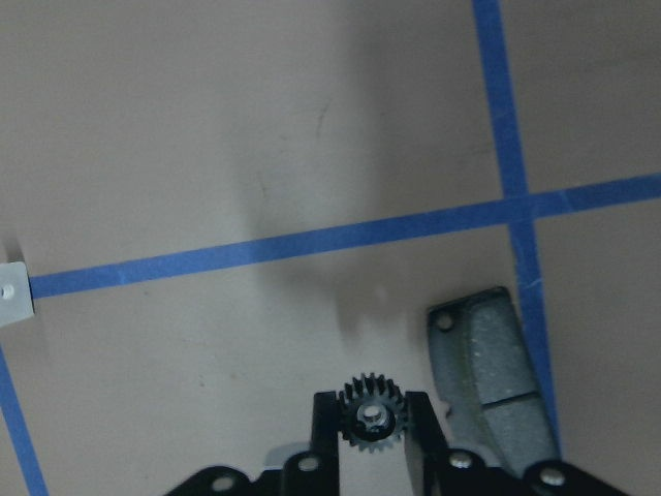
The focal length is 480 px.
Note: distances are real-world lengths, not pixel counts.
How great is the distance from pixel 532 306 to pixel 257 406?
128 millimetres

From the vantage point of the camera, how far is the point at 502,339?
0.632ft

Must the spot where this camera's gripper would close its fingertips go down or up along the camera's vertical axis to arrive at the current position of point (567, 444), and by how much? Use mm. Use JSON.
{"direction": "down", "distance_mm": 28}

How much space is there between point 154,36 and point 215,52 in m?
0.03

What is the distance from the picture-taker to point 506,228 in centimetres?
19.5

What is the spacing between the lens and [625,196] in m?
0.19

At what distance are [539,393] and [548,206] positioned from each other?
0.254ft

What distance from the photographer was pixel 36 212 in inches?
8.15

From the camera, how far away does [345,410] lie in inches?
5.88

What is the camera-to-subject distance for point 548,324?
0.20 m

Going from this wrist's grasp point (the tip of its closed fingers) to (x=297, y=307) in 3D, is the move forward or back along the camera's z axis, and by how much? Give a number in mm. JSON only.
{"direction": "forward", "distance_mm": 47}

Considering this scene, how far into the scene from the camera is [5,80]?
197 millimetres

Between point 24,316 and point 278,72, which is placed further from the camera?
point 24,316

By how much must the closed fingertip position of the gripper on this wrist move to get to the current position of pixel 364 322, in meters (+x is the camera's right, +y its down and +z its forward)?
(0.001, -0.026, 0.046)

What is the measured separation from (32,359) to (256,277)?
11.4 cm

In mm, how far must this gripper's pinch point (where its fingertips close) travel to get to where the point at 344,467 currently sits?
73

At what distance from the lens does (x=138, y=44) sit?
0.19 m

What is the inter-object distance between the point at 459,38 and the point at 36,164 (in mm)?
181

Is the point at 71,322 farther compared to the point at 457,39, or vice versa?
the point at 71,322

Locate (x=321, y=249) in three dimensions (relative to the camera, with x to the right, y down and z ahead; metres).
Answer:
(-0.005, 0.000, 0.201)

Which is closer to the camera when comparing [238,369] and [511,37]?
[511,37]

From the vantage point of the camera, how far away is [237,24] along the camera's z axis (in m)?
0.19

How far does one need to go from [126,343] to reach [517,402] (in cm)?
17.1

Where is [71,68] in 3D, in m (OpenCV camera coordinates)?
(-0.107, -0.074, 0.195)

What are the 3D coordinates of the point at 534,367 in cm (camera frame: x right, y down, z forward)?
(8.5, 5.0, 20.3)
